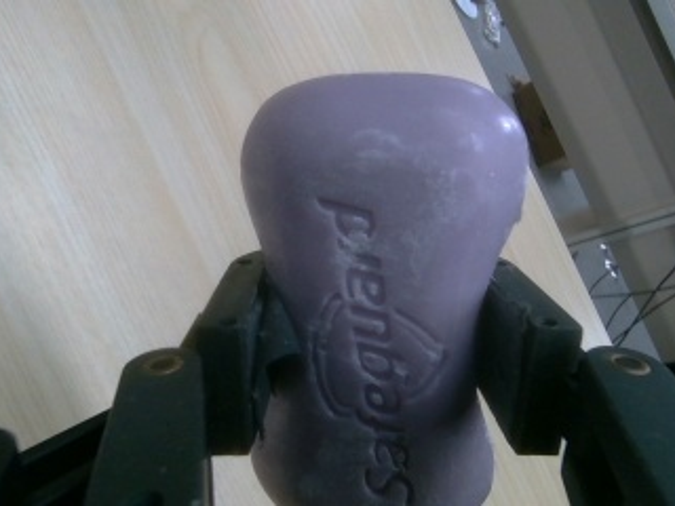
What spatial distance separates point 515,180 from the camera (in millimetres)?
72

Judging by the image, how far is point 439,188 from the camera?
0.068m

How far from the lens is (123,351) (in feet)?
0.608

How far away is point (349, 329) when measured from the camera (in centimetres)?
7.5

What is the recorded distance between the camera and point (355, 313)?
0.243ft

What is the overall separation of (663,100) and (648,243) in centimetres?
34.8

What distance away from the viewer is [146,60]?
0.755 ft

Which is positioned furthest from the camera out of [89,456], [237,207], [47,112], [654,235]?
[654,235]

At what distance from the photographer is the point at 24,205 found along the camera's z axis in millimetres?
176

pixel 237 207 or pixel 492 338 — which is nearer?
pixel 492 338

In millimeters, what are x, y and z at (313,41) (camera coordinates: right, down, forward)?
(-17, -150, 324)

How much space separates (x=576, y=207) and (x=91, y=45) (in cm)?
142.0

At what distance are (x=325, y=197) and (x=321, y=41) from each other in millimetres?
300

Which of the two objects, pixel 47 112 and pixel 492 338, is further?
pixel 47 112

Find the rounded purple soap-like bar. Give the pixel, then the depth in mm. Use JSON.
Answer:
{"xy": [384, 285], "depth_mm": 73}

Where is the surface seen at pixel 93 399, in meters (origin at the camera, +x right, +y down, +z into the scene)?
(-0.094, 0.057, 0.173)

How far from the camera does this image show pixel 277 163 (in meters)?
0.070

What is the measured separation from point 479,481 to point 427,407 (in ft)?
0.072
